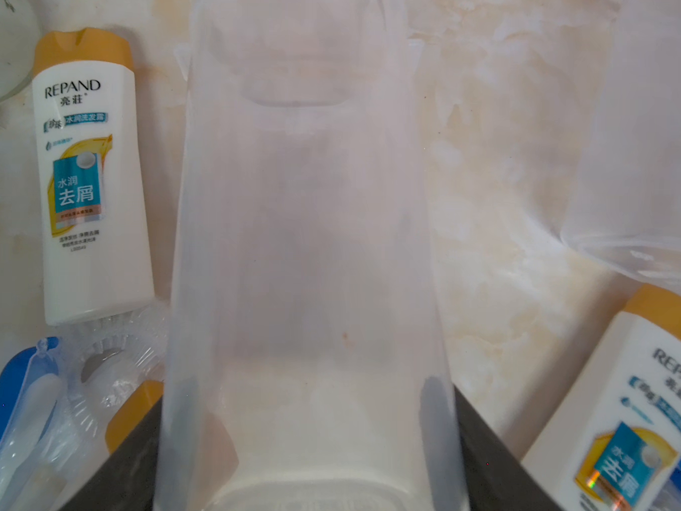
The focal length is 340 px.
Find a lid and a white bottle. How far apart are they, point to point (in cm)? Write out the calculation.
Lid: pixel (88, 44), depth ≈ 14.6 cm
White bottle: pixel (98, 279), depth ≈ 12.8 cm
Difference in the image plane ≈ 9.3 cm
Depth difference = 14.6 - 12.8 = 1.8 cm
Total distance = √(difference in the image plane² + depth difference²) = √(9.3² + 1.8²) = 9.5 cm
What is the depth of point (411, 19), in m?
0.185
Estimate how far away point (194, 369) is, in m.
0.141
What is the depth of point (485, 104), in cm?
17.9
